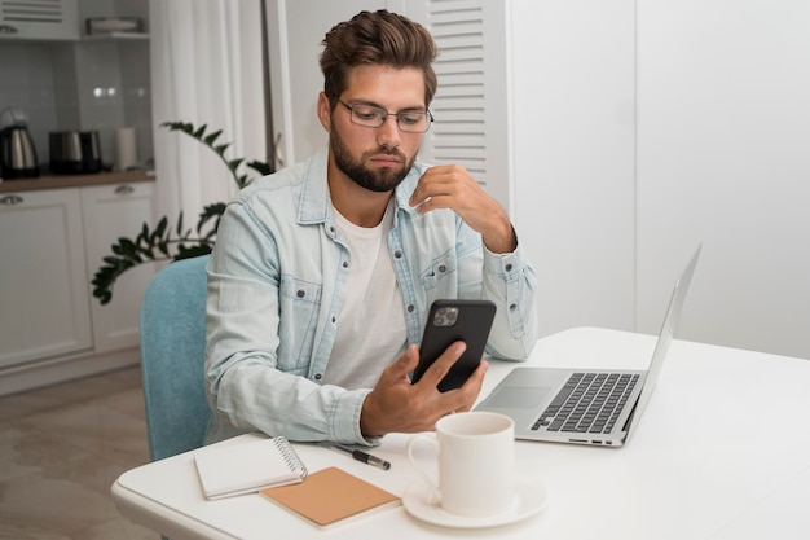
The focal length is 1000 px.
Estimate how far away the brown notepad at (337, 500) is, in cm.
114.8
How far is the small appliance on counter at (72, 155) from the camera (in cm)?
468.0
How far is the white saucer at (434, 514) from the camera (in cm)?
109.0
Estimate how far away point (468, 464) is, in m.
1.057
